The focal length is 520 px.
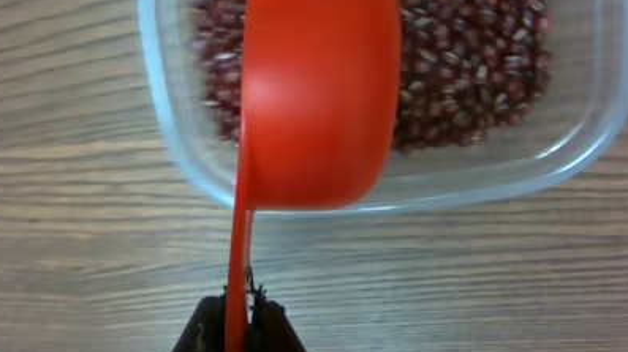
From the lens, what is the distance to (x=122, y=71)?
24.7 cm

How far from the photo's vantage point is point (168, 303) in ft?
0.948

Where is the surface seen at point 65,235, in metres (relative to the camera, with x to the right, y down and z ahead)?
(-0.140, 0.034, 0.278)

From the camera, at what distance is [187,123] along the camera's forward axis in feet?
0.600

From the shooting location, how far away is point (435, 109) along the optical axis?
0.678 feet

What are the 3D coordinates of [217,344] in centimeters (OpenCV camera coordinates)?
(-1.4, 2.4, 7.4)

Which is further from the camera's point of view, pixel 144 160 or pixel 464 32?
pixel 144 160

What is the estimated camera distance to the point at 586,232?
265 millimetres

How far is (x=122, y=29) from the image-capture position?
240 millimetres

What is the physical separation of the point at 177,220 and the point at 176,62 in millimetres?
117

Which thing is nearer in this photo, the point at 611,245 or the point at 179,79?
the point at 179,79

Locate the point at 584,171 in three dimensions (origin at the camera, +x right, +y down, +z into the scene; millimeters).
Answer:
(125, -3, 256)

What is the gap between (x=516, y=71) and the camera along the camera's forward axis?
0.669 feet

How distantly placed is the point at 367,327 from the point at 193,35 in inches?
7.16

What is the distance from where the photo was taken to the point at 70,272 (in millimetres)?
286

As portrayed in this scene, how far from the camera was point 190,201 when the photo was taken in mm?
268

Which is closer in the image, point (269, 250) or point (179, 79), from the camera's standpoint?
point (179, 79)

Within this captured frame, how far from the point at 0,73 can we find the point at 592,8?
266 mm

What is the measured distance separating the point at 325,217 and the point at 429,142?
0.079 meters

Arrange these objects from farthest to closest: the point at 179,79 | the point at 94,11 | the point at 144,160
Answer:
the point at 144,160 → the point at 94,11 → the point at 179,79

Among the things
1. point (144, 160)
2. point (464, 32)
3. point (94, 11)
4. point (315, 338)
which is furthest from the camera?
point (315, 338)

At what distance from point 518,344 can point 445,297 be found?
46 millimetres

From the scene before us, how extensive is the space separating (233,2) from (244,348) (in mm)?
147
